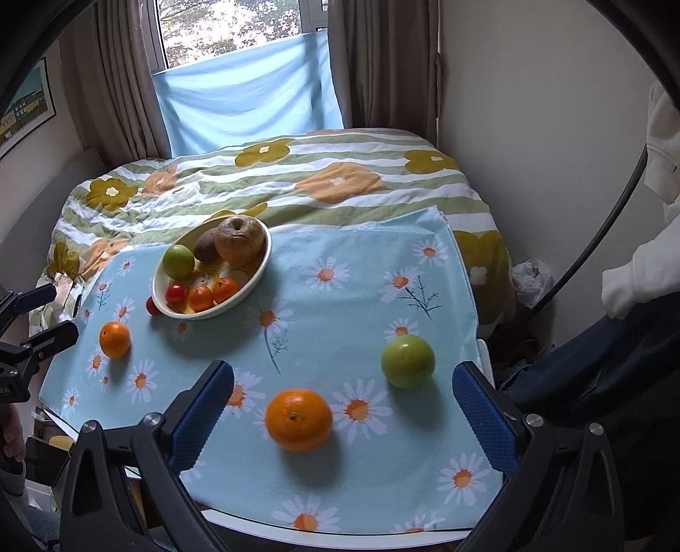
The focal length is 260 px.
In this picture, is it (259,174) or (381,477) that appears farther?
(259,174)

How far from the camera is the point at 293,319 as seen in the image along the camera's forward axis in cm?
31.2

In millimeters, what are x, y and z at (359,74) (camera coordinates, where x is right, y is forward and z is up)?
(99, 1032, 1150)

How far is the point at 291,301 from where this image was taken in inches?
12.94

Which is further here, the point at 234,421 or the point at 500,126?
the point at 500,126

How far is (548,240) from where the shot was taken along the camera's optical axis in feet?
1.93

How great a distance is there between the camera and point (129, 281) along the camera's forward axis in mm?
379

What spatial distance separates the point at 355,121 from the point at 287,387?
1.49 m

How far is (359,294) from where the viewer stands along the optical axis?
0.33 m

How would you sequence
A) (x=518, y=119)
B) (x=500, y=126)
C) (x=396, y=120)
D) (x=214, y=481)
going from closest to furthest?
(x=214, y=481) < (x=518, y=119) < (x=500, y=126) < (x=396, y=120)

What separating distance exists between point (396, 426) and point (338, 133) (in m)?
1.23

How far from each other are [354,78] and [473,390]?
5.029 ft

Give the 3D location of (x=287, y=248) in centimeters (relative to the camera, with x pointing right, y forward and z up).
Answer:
(-8.1, 39.0, 6.4)

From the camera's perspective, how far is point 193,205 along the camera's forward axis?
85.4 cm

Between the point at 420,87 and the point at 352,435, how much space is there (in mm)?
1552

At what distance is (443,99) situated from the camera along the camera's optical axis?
1.01 meters

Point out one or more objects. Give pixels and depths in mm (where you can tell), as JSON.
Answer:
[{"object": "green fruit", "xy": [407, 361], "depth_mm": 220}, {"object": "cream bowl", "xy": [262, 263]}, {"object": "small table", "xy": [383, 535]}]

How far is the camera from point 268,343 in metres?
0.29
